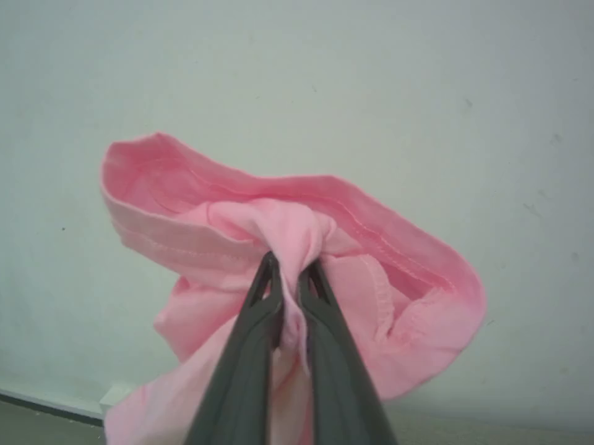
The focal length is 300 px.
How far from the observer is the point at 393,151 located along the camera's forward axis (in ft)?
1.348

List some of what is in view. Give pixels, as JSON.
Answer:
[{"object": "garment", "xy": [203, 235]}]

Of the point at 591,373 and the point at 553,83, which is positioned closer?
the point at 553,83

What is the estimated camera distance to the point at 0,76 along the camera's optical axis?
409 mm

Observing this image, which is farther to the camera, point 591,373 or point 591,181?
point 591,373

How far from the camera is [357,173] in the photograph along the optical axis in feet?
1.419

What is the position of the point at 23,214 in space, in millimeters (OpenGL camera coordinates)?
(-434, 12, -477)

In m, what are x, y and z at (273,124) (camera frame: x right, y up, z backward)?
(-0.034, 0.138, -0.427)

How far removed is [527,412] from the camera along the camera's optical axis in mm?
527

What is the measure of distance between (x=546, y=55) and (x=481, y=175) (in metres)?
0.152

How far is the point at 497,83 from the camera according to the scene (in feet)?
1.160

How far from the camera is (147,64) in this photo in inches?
15.56

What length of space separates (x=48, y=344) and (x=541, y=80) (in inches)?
34.41

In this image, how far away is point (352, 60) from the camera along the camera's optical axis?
1.247 feet

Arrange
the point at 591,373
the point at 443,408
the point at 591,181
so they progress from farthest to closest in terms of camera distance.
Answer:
the point at 443,408 → the point at 591,373 → the point at 591,181

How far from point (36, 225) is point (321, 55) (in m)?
0.504

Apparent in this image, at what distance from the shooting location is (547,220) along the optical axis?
0.399 meters

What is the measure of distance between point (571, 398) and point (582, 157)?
16.36 inches
